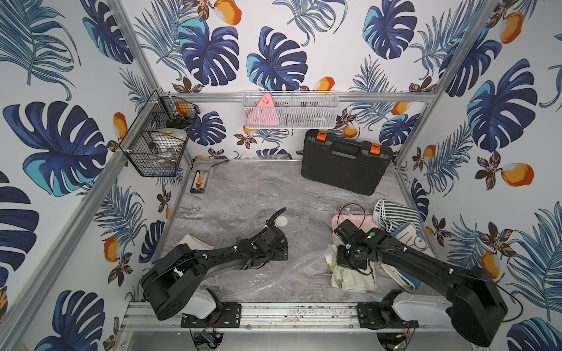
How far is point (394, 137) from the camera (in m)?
1.153
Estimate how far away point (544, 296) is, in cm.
54.9
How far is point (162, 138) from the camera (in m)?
0.809
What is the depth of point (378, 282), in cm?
83.3
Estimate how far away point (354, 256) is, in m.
0.678
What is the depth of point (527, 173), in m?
0.593
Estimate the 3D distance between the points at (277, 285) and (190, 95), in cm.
86.9
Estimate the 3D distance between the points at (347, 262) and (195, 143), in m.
0.957
